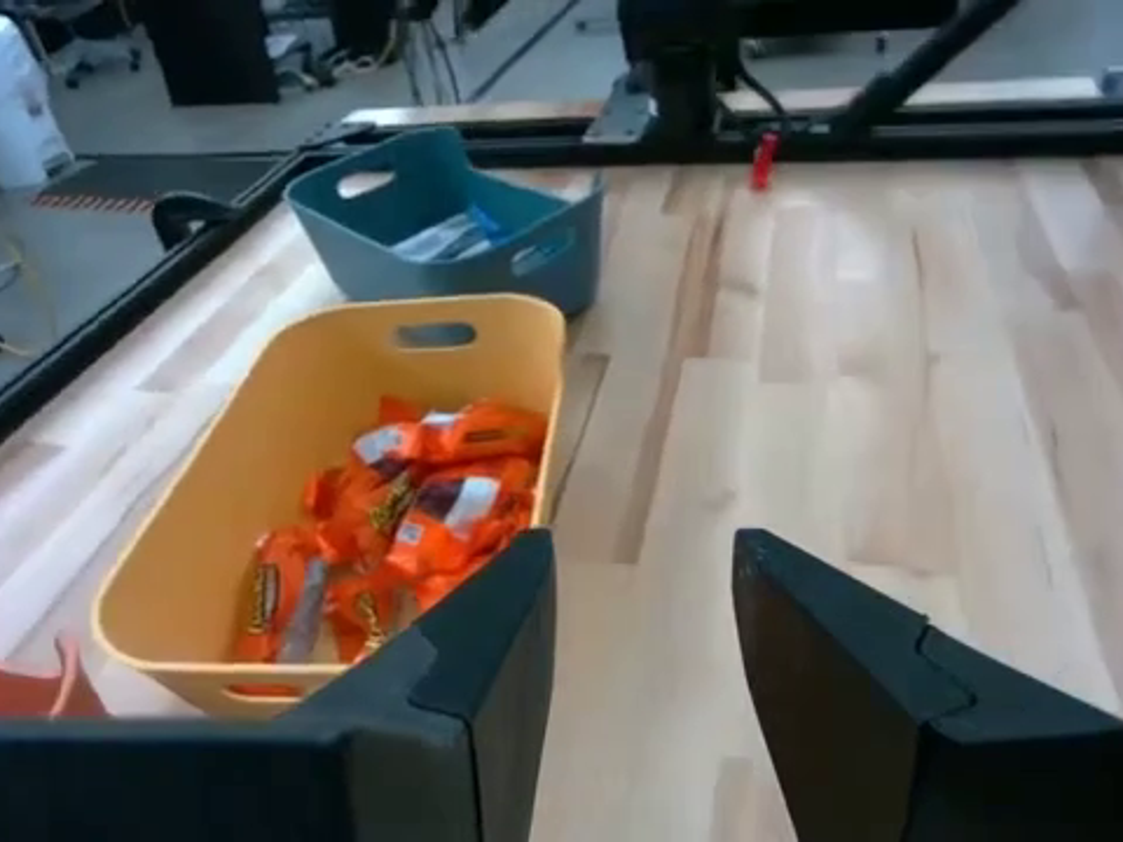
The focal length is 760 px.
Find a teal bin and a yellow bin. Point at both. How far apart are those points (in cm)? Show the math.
Teal bin: pixel (541, 258), depth: about 43.6 cm
Yellow bin: pixel (340, 361), depth: about 38.5 cm
Offset across the image: about 11.8 cm
Depth offset = 43.6 - 38.5 = 5.1 cm
Total distance = sqrt(offset across the image^2 + depth offset^2) = sqrt(11.8^2 + 5.1^2) = 12.9 cm
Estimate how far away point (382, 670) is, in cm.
6.6
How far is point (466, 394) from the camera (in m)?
0.397
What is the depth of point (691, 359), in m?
0.443
